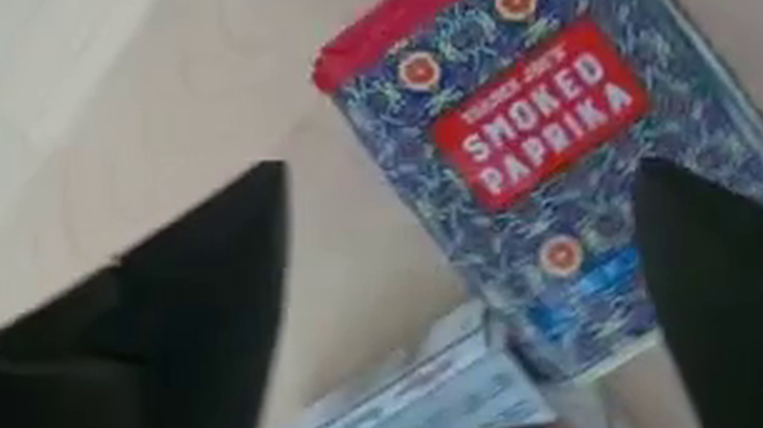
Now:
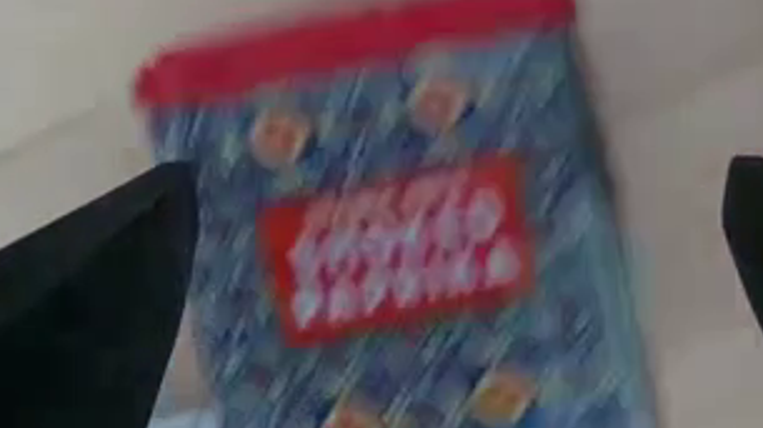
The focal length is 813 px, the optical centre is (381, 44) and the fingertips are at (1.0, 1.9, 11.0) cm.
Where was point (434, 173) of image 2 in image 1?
[539, 49]
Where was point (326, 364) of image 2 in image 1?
[524, 211]
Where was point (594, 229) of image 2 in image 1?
[678, 42]
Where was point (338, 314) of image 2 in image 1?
[517, 173]
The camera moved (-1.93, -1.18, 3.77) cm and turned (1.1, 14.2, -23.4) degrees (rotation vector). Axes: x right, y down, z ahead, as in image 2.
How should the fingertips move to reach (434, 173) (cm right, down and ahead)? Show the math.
In image 1: (539, 49)
Lens distortion: small
Corrected for the turn = (539, 49) rotated by (-1.1, -14.2, 23.4) degrees = (323, 85)
Shift in x = 323 - 434 = -111 px
Pixels from centre = 323 - 381 = -58 px
Depth = (focal length * move right - pixels from centre * move ahead) / shift = (813 * (-1.93) - (-58) * 3.77) / (-111) = (-1569.09 - (-218.66)) / (-111) = -1350.43 / (-111) = 12.2 cm
Right of the camera = (x - centre x) * depth / focal length = (434 - 381) * 12.2 / 813 = 0.8 cm
Down from the camera = (y - centre y) * depth / focal length = (173 - 44) * 12.2 / 813 = 1.9 cm
Offset = (right, down, depth) - fingertips = (0.8, 1.9, 12.2) - (1.0, 1.9, 11.0) = (-0.2, 0.0, 1.2) cm
If I closed now, would that point be between the fingertips? maybe
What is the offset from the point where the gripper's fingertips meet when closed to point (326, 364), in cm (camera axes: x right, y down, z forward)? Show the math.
In image 1: (524, 211)
Lens distortion: small
Corrected for the turn = (524, 211) rotated by (-1.1, -14.2, 23.4) degrees = (245, 229)
Shift in y = 229 - 364 = -135 px
Pixels from centre = 229 - 44 = 185 px
Depth = (focal length * move down - pixels from centre * move ahead) / shift = (813 * (-1.18) - 185 * 3.77) / (-135) = (-959.34 - 697.45) / (-135) = -1656.79 / (-135) = 12.3 cm
Right of the camera = (x - centre x) * depth / focal length = (326 - 381) * 12.3 / 813 = -0.8 cm
Down from the camera = (y - centre y) * depth / focal length = (364 - 44) * 12.3 / 813 = 4.8 cm
Offset = (right, down, depth) - fingertips = (-0.8, 4.8, 12.3) - (1.0, 1.9, 11.0) = (-1.8, 2.9, 1.3) cm
If I closed now, would that point be between the fingertips? no
